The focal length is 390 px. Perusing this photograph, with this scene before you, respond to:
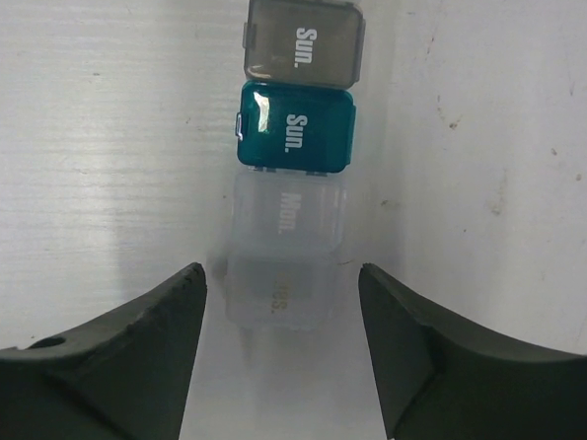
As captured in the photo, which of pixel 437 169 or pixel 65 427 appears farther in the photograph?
pixel 437 169

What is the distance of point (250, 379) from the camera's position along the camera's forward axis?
0.166 m

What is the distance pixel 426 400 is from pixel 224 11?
0.476 ft

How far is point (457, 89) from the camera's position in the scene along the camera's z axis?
0.159 meters

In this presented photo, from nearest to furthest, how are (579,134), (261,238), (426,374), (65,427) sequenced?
(65,427) < (426,374) < (261,238) < (579,134)

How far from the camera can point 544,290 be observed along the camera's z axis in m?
0.175

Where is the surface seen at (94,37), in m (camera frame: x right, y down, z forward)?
(-0.075, -0.068, 0.142)

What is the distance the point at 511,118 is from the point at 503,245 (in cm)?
5.4

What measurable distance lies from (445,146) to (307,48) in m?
0.072

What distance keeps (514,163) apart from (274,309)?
11.9cm

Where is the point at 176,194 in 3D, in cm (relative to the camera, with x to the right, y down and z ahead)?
(-4.7, -1.0, 15.3)

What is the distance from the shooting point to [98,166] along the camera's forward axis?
0.148m

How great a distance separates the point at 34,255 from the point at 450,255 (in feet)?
0.567

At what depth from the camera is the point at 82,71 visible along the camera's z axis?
14.3 centimetres

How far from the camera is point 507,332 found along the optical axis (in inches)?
6.91

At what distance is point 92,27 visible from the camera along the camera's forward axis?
0.465ft

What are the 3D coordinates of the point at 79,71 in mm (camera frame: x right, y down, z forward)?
(-81, -56, 143)

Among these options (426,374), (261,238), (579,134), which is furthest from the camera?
(579,134)

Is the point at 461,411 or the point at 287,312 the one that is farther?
the point at 287,312

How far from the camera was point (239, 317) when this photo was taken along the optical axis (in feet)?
0.486

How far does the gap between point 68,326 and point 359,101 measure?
15.1 centimetres

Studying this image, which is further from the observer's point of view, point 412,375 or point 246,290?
point 246,290

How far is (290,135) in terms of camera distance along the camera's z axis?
132mm
